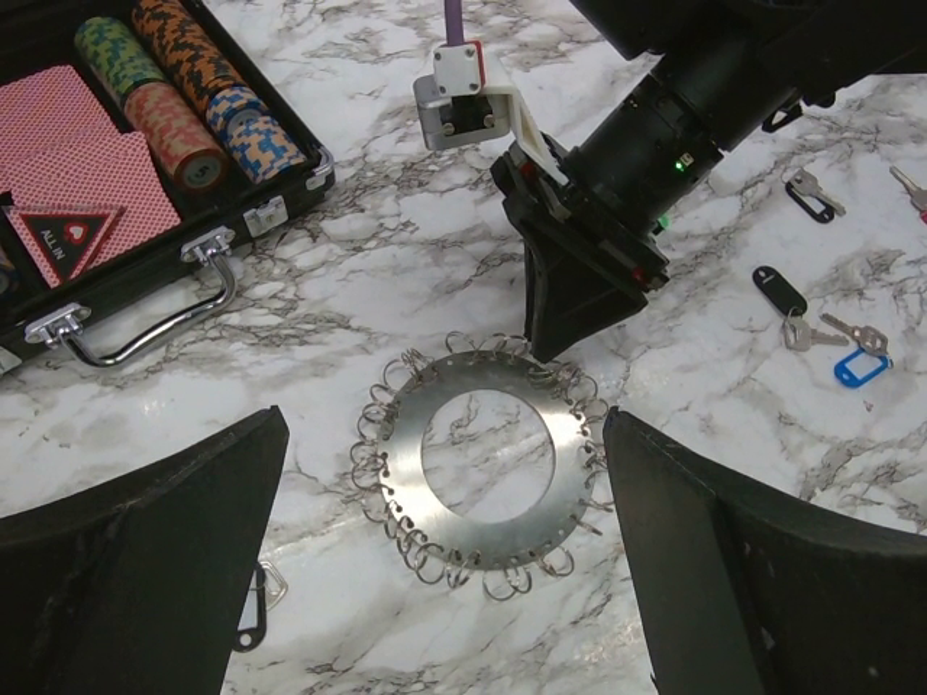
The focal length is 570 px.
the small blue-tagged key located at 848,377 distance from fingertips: 15.4 inches
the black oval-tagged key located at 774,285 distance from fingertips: 15.0 inches
